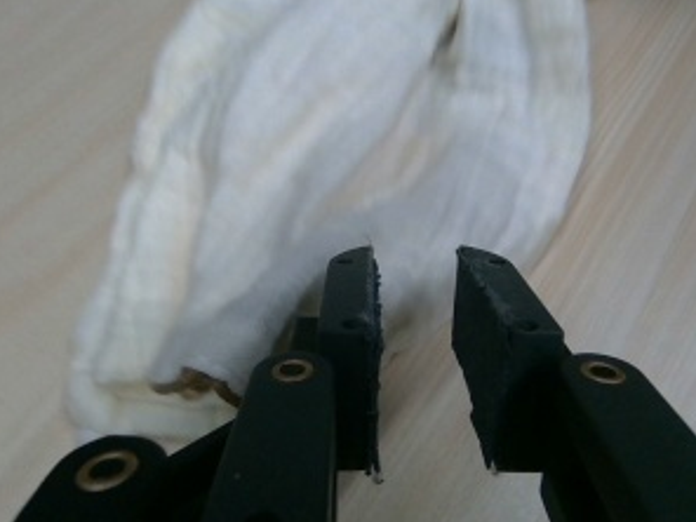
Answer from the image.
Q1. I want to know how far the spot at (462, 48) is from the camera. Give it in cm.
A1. The depth is 20.1 cm.

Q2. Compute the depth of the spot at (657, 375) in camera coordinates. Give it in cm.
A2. About 14.7 cm.

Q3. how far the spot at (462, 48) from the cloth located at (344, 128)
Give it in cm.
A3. It's about 6.1 cm.

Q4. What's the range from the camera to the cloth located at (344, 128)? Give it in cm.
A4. Depth: 18.6 cm.

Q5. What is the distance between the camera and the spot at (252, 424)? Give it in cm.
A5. 6.2 cm from the camera.

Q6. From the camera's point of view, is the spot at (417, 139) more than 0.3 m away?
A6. nope

